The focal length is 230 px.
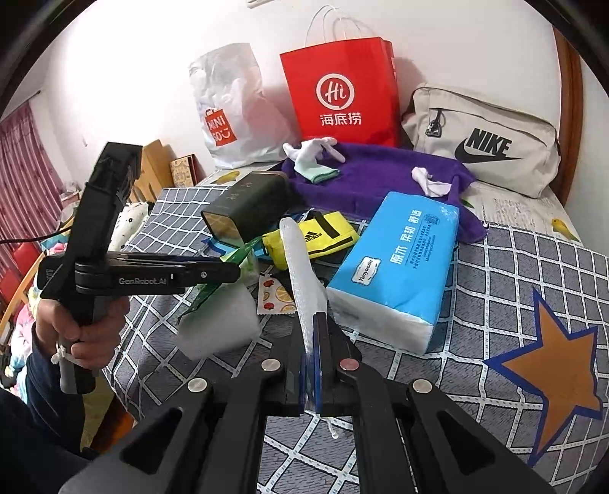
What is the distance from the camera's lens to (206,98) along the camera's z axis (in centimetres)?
42.0

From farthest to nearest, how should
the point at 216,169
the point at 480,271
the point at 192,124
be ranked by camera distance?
the point at 192,124
the point at 216,169
the point at 480,271

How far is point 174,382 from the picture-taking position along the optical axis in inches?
7.32

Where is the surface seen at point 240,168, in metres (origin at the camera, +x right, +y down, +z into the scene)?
(-0.184, -0.241, 0.575)

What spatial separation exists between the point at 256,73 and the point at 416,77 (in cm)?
37.9

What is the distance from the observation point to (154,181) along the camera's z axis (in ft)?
2.841

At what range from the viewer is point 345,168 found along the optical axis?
0.440 metres

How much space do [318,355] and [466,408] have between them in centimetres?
13.8

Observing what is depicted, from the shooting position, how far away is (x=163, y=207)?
515 millimetres

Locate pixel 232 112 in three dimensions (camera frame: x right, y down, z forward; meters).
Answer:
(-0.173, -0.329, 0.432)

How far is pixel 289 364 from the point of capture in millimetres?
81

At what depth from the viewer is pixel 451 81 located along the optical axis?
14.00 inches

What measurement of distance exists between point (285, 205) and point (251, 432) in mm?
336

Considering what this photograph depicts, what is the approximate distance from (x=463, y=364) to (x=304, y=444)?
0.142 m

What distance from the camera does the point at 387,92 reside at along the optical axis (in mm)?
358

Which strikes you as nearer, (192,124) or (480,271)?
(480,271)
